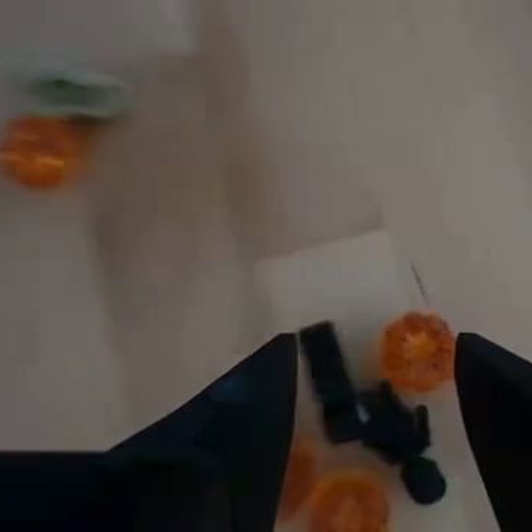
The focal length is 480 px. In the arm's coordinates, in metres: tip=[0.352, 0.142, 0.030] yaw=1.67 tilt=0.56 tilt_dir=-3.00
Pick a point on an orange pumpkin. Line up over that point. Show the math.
Orange pumpkin: pixel (350, 501)
Where the gripper would land: (366, 353)
Gap right in the image ~ -0.005 m
Gap up in the image ~ -0.042 m
Image right, in the arm's axes = (cos(yaw), sin(yaw)) = (cos(1.67), sin(1.67)) = (-0.099, 0.995)
Image up, in the arm's axes = (-sin(yaw), cos(yaw)) = (-0.995, -0.099)
Move = gap right * image right + gap up * image up = -0.005 * (-0.099, 0.995) + (-0.042) * (-0.995, -0.099) = (0.042, -0.001) m
Target = tip + move = (0.352, 0.142) + (0.042, -0.001) = (0.394, 0.141) m
Distance to move = sqrt(0.042**2 + (-0.001)**2) = 0.042 m
Already lined up (within 0.02 m)? 0.042 >= 0.02, so no
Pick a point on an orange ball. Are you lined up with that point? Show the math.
Orange ball: pixel (417, 340)
Where the gripper would land: (366, 353)
Gap right in the image ~ 0.014 m
Gap up in the image ~ 0.004 m
Image right, in the arm's axes = (cos(yaw), sin(yaw)) = (cos(1.67), sin(1.67)) = (-0.099, 0.995)
Image up, in the arm's axes = (-sin(yaw), cos(yaw)) = (-0.995, -0.099)
Move = gap right * image right + gap up * image up = 0.014 * (-0.099, 0.995) + 0.004 * (-0.995, -0.099) = (-0.005, 0.014) m
Target = tip + move = (0.352, 0.142) + (-0.005, 0.014) = (0.347, 0.156) m
Distance to move = sqrt((-0.005)**2 + 0.014**2) = 0.015 m
Lined up (within 0.02 m)? 0.015 < 0.02, so yes
